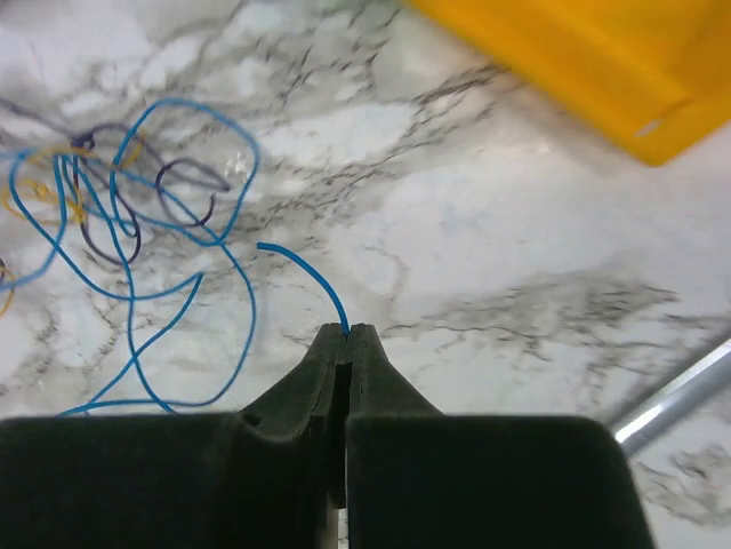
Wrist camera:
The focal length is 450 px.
- the point at (613,118) depth: 6.3 in.
- depth order the point at (114,392) vs the point at (567,220) - farther: The point at (114,392).
- the point at (280,253) z-depth: 8.6 in.
- the point at (110,196) depth: 8.7 in.
- the point at (226,383) depth (from camera): 9.2 in.
- the point at (302,95) depth: 8.0 in.
- distance from the point at (226,383) to the point at (110,196): 4.4 in.
- Distance (the point at (114,392), the point at (567,220)): 9.7 in.
